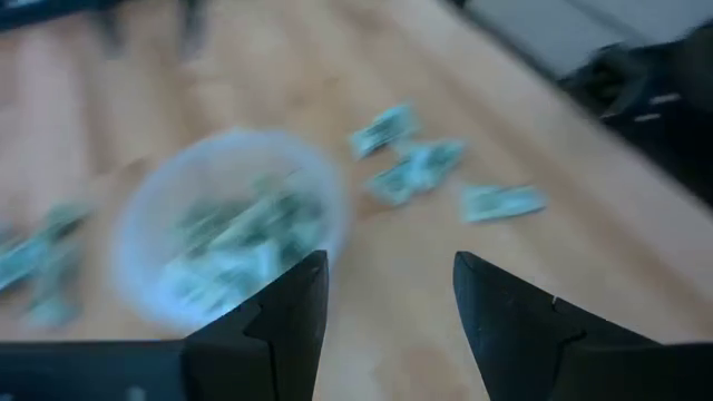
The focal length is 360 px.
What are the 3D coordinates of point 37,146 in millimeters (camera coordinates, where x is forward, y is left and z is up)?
(310, 280, 50)

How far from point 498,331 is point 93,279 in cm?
26.9

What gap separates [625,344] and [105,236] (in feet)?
1.005

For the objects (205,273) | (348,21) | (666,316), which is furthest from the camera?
(348,21)

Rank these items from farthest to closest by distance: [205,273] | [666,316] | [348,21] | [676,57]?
1. [348,21]
2. [676,57]
3. [666,316]
4. [205,273]

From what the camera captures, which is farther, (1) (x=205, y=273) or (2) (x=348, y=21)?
(2) (x=348, y=21)

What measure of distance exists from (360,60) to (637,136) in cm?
26.0

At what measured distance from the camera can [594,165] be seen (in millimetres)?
289

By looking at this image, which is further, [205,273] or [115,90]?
[115,90]

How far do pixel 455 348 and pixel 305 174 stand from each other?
0.445 ft

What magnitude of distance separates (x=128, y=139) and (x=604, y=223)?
390 mm

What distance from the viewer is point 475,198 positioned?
268 millimetres

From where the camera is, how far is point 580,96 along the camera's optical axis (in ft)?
1.042

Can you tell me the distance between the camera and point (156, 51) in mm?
383

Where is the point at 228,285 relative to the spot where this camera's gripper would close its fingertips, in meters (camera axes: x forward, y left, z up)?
(0.061, 0.072, -0.020)

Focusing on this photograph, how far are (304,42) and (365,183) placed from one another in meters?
0.201

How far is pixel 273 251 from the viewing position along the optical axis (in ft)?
0.592

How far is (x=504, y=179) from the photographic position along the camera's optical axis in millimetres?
283

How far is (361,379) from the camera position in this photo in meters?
0.207

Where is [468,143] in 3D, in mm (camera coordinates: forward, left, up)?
(304, -92, 51)

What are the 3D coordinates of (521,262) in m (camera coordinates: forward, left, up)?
(0.245, -0.111, -0.040)

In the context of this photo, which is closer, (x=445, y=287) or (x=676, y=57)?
(x=445, y=287)

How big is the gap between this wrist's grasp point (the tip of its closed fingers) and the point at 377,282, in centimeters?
13.4

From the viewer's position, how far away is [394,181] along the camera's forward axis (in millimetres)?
277

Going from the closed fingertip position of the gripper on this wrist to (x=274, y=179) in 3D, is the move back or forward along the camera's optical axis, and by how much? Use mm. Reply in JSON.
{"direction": "forward", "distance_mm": 98}

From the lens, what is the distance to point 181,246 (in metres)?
0.184

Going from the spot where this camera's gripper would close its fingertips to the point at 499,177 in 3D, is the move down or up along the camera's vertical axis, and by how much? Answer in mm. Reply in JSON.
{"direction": "up", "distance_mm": 40}
